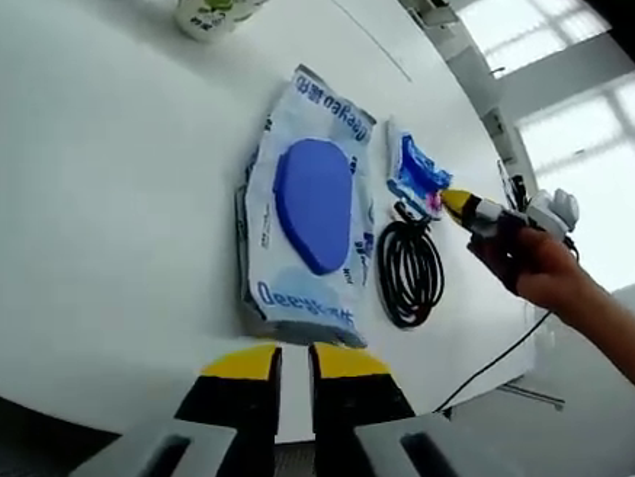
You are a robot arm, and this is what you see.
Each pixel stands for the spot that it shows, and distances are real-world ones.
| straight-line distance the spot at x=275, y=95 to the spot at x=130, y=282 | 187 millimeters |
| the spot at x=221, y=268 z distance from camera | 170 millimeters |
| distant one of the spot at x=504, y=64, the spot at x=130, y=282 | the spot at x=504, y=64 |
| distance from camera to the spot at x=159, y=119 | 156 millimeters |
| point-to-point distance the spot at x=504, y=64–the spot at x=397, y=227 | 3769 millimeters |
